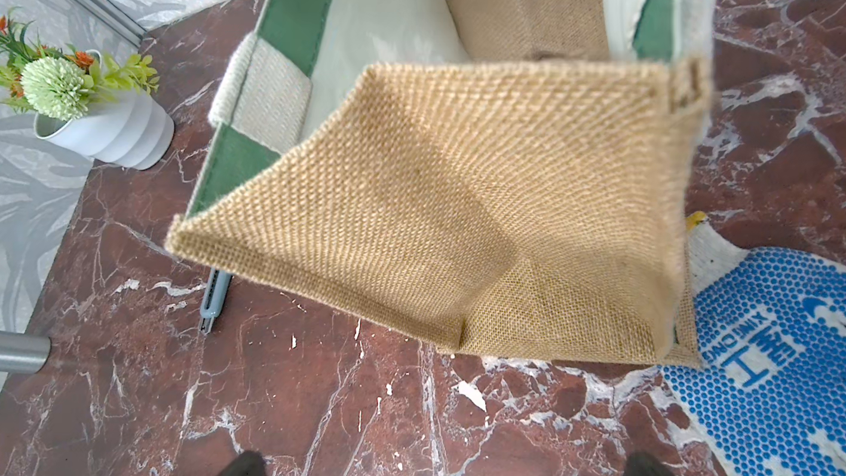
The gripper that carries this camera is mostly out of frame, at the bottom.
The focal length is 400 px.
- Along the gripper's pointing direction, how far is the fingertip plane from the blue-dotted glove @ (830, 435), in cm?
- 9.6 centimeters
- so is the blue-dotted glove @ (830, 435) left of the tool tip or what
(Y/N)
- N
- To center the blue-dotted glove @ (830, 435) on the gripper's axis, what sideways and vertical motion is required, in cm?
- 21.9 centimeters to the right / 10.5 centimeters down
